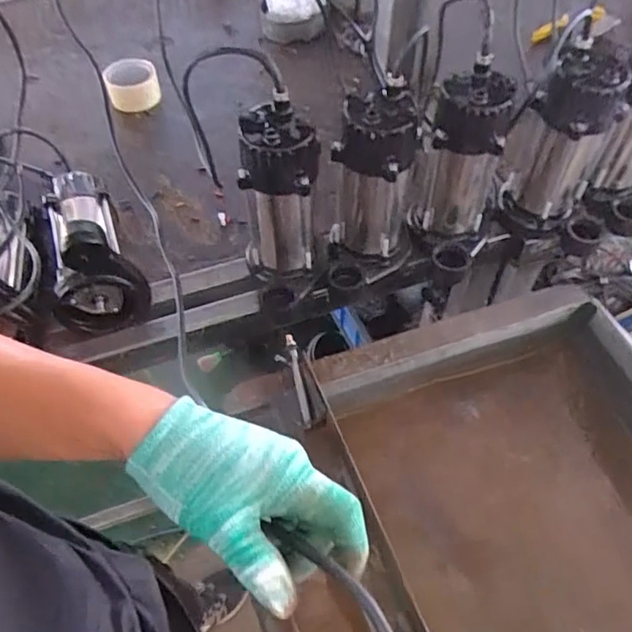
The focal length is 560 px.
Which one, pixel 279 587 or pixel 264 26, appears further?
pixel 264 26

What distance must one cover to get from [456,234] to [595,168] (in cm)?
21.9

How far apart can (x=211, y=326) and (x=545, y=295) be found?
1.567 ft

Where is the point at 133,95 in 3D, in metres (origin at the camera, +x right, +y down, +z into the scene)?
(-0.314, -0.368, 1.023)

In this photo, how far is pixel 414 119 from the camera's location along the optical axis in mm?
665

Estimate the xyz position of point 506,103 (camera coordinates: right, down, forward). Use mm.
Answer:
(218, -238, 685)

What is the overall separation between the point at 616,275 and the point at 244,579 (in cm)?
160.6

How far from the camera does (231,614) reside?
4.013 feet

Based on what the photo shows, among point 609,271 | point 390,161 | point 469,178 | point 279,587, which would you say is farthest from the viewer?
point 609,271

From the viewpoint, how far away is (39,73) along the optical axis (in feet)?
3.576

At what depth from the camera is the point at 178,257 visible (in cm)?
86.1

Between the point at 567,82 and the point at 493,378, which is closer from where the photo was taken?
the point at 567,82

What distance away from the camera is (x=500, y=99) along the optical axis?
2.233ft

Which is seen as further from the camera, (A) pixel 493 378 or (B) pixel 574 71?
(A) pixel 493 378

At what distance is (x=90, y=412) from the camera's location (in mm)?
320

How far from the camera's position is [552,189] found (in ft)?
2.593

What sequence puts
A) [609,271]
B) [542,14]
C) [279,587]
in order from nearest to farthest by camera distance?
[279,587], [542,14], [609,271]

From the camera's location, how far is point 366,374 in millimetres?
743

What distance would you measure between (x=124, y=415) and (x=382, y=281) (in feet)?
1.765

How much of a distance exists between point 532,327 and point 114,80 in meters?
0.840

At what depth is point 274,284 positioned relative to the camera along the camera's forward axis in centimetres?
78.8

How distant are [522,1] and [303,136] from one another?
1.992 feet

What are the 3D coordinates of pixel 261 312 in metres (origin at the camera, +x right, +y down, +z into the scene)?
(-0.077, 0.000, 0.793)
